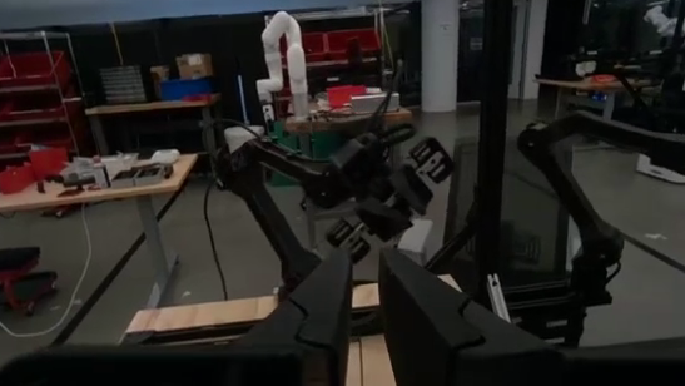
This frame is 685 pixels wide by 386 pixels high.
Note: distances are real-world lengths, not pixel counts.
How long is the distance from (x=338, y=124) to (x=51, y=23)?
165.88 inches

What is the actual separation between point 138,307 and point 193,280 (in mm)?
397

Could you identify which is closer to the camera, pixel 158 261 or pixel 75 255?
pixel 158 261

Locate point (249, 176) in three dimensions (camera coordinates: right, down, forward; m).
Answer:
(-0.176, -0.032, 0.765)

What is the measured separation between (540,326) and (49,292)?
3.075m

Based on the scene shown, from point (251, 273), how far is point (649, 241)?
2.861m

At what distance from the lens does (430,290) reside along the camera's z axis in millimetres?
79

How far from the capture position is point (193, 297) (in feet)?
8.498

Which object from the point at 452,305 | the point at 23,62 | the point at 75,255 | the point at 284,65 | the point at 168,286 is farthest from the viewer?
the point at 23,62

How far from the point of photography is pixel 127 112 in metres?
4.321

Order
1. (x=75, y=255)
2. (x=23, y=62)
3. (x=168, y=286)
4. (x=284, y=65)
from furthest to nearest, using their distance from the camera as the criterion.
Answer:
(x=23, y=62) → (x=75, y=255) → (x=168, y=286) → (x=284, y=65)

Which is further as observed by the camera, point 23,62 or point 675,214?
point 23,62

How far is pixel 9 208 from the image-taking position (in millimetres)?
2013

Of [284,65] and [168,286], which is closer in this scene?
[284,65]

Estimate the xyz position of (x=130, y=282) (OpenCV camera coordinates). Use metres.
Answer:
(-1.485, 0.627, 2.786)

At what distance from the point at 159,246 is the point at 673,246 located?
3.457 m

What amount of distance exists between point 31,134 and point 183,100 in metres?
1.678

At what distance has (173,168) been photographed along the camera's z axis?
2.482 meters

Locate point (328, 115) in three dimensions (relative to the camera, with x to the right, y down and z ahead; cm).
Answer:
(-8.9, -48.4, 256.4)

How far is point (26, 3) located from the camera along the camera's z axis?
4.519m

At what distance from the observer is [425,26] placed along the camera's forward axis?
5338 mm

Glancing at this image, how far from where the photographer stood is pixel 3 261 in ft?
8.109

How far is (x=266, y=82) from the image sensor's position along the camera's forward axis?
8.104 ft
